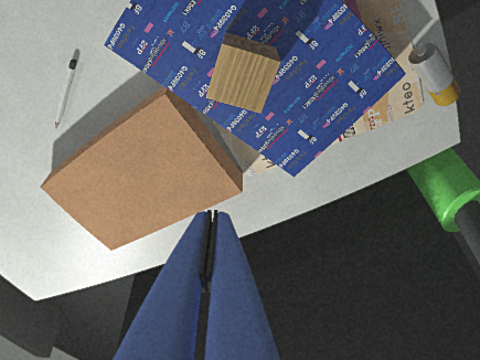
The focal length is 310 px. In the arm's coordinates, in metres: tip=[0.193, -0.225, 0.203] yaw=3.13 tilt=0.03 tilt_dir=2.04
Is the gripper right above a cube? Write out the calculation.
Cube: at (244, 73)
Going straight down, the gripper lands at: (228, 80)
Offset right in the picture ≈ 0.011 m
Offset up in the picture ≈ 0.006 m
Picture right, in the arm's axes = (cos(yaw), sin(yaw)) = (cos(3.13), sin(3.13)) = (-1.000, 0.012)
Picture up, in the arm's axes = (-sin(yaw), cos(yaw)) = (-0.012, -1.000)
Move = offset right × picture right + offset up × picture up = 0.011 × (-1.000, 0.012) + 0.006 × (-0.012, -1.000) = (-0.011, -0.006) m
Goal = tip + move = (0.193, -0.225) + (-0.011, -0.006) = (0.182, -0.231) m
Distance to move = √((-0.011)² + (-0.006)²) = 0.013 m
Lined up (within 0.02 m)? 0.013 < 0.02, so yes
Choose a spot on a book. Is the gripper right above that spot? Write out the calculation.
Book: at (273, 14)
Going straight down, the gripper lands at: (228, 80)
Offset right in the picture ≈ 0.033 m
Offset up in the picture ≈ 0.041 m
Picture right, in the arm's axes = (cos(yaw), sin(yaw)) = (cos(3.13), sin(3.13)) = (-1.000, 0.012)
Picture up, in the arm's axes = (-sin(yaw), cos(yaw)) = (-0.012, -1.000)
Move = offset right × picture right + offset up × picture up = 0.033 × (-1.000, 0.012) + 0.041 × (-0.012, -1.000) = (-0.033, -0.041) m
Goal = tip + move = (0.193, -0.225) + (-0.033, -0.041) = (0.160, -0.266) m
Distance to move = √((-0.033)² + (-0.041)²) = 0.053 m
Lined up (within 0.02 m)? 0.053 ≥ 0.02, so no
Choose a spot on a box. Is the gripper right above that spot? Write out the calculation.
Box: at (145, 172)
Going straight down, the gripper lands at: (228, 80)
Offset right in the picture ≈ -0.091 m
Offset up in the picture ≈ -0.113 m
Picture right, in the arm's axes = (cos(yaw), sin(yaw)) = (cos(3.13), sin(3.13)) = (-1.000, 0.012)
Picture up, in the arm's axes = (-sin(yaw), cos(yaw)) = (-0.012, -1.000)
Move = offset right × picture right + offset up × picture up = -0.091 × (-1.000, 0.012) + (-0.113) × (-0.012, -1.000) = (0.092, 0.112) m
Goal = tip + move = (0.193, -0.225) + (0.092, 0.112) = (0.285, -0.113) m
Distance to move = √(0.092² + 0.112²) = 0.145 m
Lined up (within 0.02 m)? 0.145 ≥ 0.02, so no
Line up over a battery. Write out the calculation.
Battery: at (435, 73)
Going straight down, the gripper lands at: (228, 80)
Offset right in the picture ≈ 0.190 m
Offset up in the picture ≈ 0.005 m
Picture right, in the arm's axes = (cos(yaw), sin(yaw)) = (cos(3.13), sin(3.13)) = (-1.000, 0.012)
Picture up, in the arm's axes = (-sin(yaw), cos(yaw)) = (-0.012, -1.000)
Move = offset right × picture right + offset up × picture up = 0.190 × (-1.000, 0.012) + 0.005 × (-0.012, -1.000) = (-0.190, -0.003) m
Goal = tip + move = (0.193, -0.225) + (-0.190, -0.003) = (0.003, -0.228) m
Distance to move = √((-0.190)² + (-0.003)²) = 0.190 m
Lined up to begin with (within 0.02 m)? 0.190 ≥ 0.02, so no
